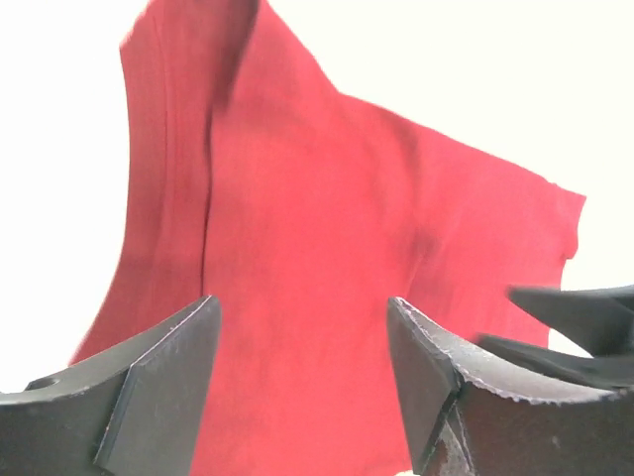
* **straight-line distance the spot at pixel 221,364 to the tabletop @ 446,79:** 11.6 inches
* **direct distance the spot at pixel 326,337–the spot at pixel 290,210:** 4.2 inches
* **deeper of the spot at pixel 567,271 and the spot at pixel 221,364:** The spot at pixel 567,271
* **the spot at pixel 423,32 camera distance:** 12.2 inches
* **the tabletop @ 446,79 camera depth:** 13.2 inches
